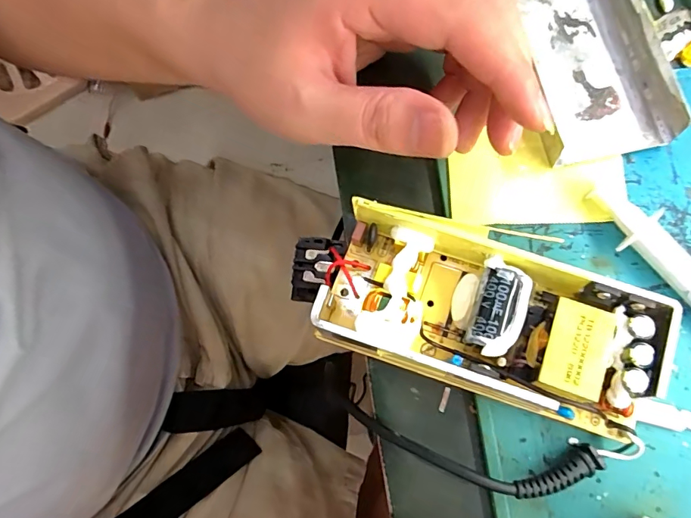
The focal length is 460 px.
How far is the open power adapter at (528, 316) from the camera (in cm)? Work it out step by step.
Opposite edges: (323, 270), (666, 393)
True size ≈ 14.7 cm
Apparent size = √((666 - 323)² + (393 - 270)²) = 364 px
Distance from the camera = focal length · true size / apparent size = 460 · 14.7 / 364 = 18.6 cm
